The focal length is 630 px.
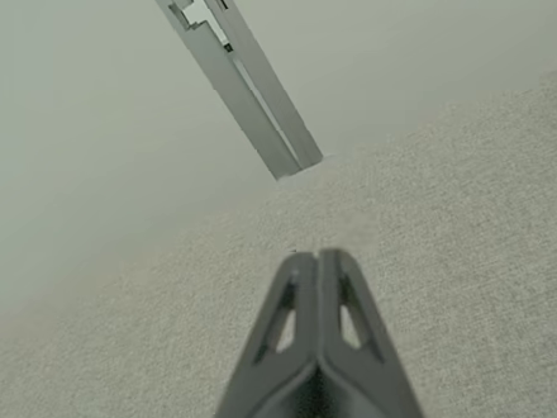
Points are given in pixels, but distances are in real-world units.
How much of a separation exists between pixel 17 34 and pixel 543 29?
653 millimetres

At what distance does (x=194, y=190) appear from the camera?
90.1 cm

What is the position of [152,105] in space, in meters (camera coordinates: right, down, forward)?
(-0.166, -0.137, 0.838)

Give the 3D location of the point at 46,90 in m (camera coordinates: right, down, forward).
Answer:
(-0.307, -0.157, 0.840)

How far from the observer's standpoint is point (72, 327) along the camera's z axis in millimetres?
493

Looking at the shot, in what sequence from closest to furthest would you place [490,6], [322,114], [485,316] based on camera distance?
[485,316] → [490,6] → [322,114]

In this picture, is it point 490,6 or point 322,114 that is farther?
point 322,114

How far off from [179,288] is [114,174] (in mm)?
492

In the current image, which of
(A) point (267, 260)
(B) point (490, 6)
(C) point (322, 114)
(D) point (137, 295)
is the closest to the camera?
(A) point (267, 260)

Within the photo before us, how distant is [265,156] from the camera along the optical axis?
86.3cm

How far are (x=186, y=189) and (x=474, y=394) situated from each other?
0.70 metres

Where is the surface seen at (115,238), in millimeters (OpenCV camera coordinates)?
(-245, 45, 954)

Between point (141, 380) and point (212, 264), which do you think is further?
point (212, 264)

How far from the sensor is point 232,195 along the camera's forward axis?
895mm

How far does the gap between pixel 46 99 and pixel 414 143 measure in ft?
1.91

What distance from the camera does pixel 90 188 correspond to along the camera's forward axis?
914 millimetres

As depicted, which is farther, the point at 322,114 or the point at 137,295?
the point at 322,114

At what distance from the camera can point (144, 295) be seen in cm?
46.8

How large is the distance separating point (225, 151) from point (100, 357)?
0.48 meters

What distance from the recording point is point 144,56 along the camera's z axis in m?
0.81

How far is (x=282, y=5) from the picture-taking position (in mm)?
754

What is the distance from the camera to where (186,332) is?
0.39 meters

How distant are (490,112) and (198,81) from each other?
1.557ft
